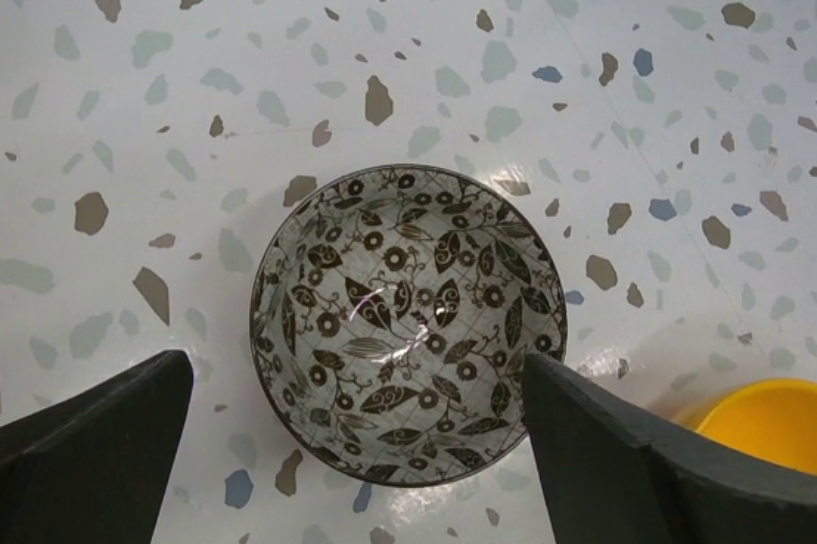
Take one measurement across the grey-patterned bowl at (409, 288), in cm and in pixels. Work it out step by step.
Physical span: about 11.6 cm
Edges: (335, 466), (474, 181)
Span in the image = sqrt((474 - 335)^2 + (466 - 181)^2) = 317 px
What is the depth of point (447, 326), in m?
0.256
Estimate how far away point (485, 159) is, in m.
0.285
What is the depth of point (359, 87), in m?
0.279
